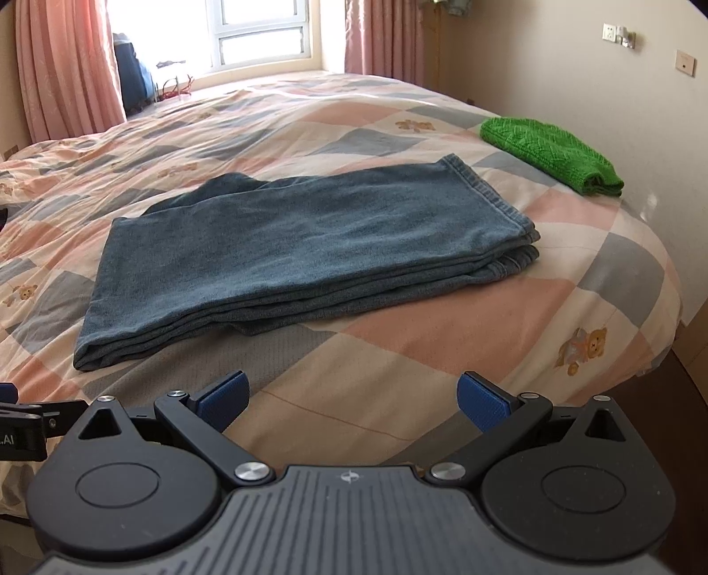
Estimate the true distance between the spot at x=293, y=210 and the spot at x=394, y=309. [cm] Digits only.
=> 16.8
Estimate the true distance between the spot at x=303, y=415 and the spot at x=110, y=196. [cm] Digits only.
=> 61.3
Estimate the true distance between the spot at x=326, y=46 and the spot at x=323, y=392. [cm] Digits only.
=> 273.0
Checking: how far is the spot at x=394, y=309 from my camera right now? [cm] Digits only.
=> 26.3
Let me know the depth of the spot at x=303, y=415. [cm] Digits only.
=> 22.6
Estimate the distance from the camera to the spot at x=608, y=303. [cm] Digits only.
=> 27.4
